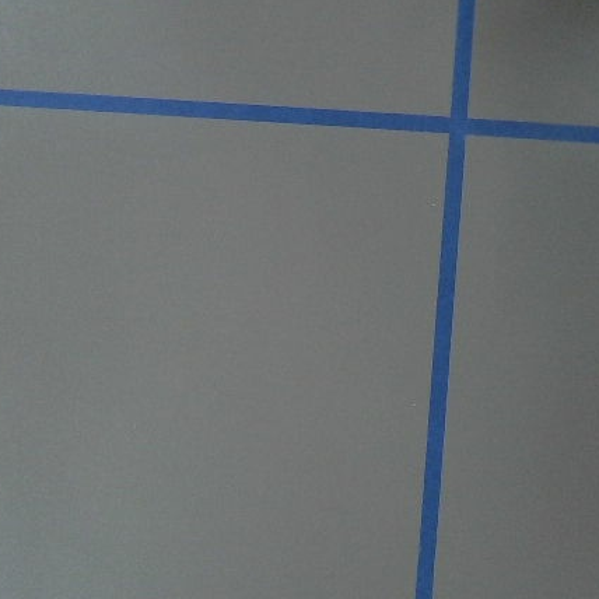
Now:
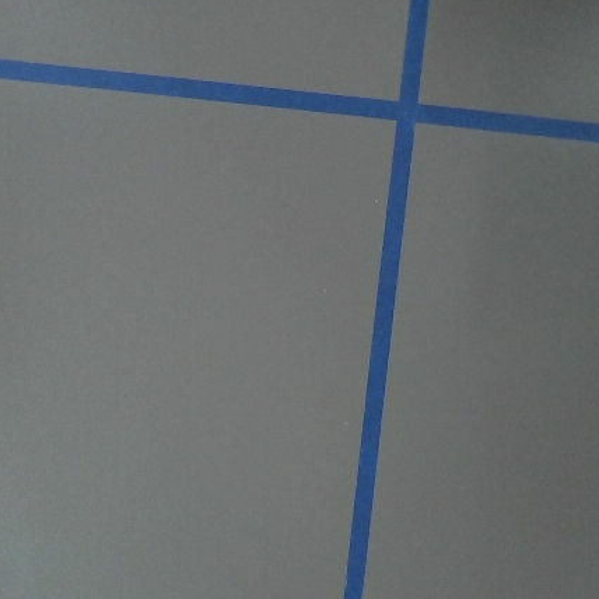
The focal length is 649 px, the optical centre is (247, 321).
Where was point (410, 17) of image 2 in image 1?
[458, 42]
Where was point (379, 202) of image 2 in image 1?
[437, 206]
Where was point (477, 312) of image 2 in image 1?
[530, 303]
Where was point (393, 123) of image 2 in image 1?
[445, 136]
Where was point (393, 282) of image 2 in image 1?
[452, 277]
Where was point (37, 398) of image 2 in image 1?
[134, 393]
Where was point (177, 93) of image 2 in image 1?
[252, 117]
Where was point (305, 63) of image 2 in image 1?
[365, 86]
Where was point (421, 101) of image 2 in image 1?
[471, 115]
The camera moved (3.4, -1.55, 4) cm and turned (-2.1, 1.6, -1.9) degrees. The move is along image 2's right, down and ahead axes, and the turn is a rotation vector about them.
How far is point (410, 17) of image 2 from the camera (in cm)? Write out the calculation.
Same point in image 1: (458, 42)
Lens distortion: small
Without the rotation = (458, 42) rotated by (2.1, -1.6, 1.9) degrees = (451, 23)
Parallax in x = 451 - 410 = 41 px
Pixels from centre = 451 - 247 = 204 px
Depth = (focal length · move right - pixels from centre · move ahead) / parallax = (649 · 3.4 - 204 · 4) / 41 = (2206.6 - 816) / 41 = 1390.6 / 41 = 33.9 cm
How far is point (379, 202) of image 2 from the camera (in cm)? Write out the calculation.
Same point in image 1: (437, 206)
Lens distortion: small
Without the rotation = (437, 206) rotated by (2.1, -1.6, 1.9) degrees = (423, 188)
Parallax in x = 423 - 379 = 44 px
Pixels from centre = 423 - 247 = 176 px
Depth = (focal length · move right - pixels from centre · move ahead) / parallax = (649 · 3.4 - 176 · 4) / 44 = (2206.6 - 704) / 44 = 1502.6 / 44 = 34.1 cm
